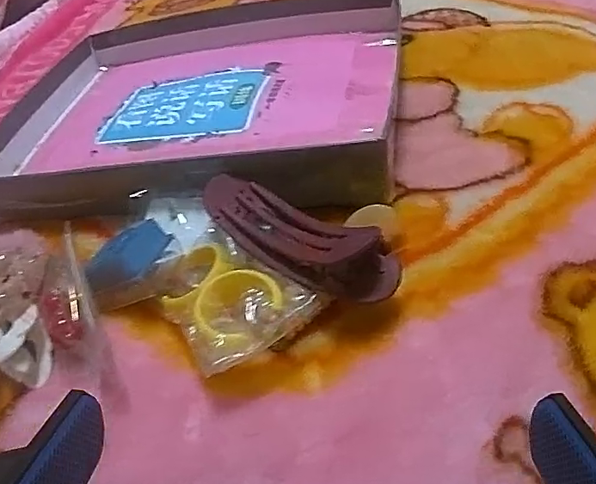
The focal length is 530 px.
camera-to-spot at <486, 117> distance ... 30.7 centimeters
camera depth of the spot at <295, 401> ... 19.6 centimeters
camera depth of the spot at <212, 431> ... 19.2 centimeters
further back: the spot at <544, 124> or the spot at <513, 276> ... the spot at <544, 124>
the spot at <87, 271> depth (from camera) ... 24.1 centimeters
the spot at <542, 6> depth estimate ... 41.0 centimeters
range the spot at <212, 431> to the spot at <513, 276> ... 14.3 centimeters
